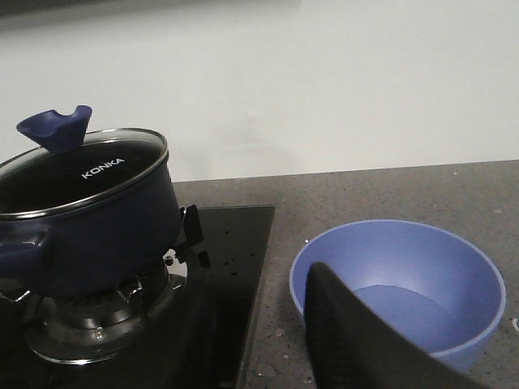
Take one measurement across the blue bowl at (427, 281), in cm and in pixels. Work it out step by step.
Physical size ≈ 14.8 cm
Opposite edges: (303, 247), (500, 318)
Size in the image = √((500 - 303)² + (318 - 247)²) = 209 px
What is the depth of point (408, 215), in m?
0.483
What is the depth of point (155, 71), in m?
0.571
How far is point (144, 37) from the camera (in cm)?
55.0
